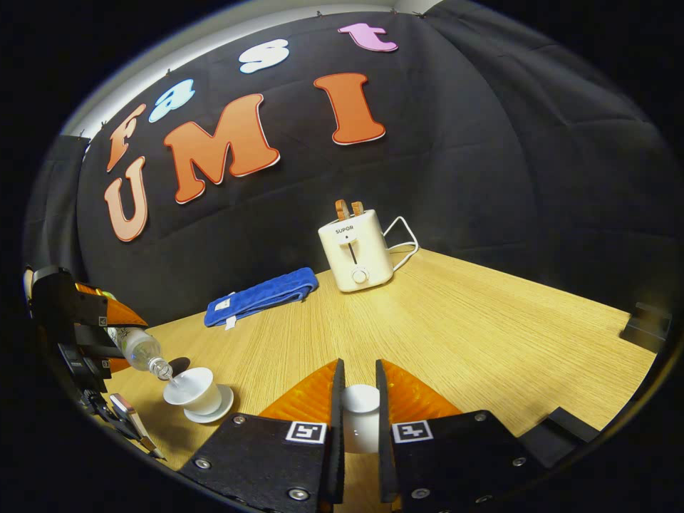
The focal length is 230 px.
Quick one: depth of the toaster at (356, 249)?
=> ~441 mm
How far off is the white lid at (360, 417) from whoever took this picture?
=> ~76 mm
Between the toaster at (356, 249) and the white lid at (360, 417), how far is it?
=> ~378 mm
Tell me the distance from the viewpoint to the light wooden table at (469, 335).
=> ~202 mm
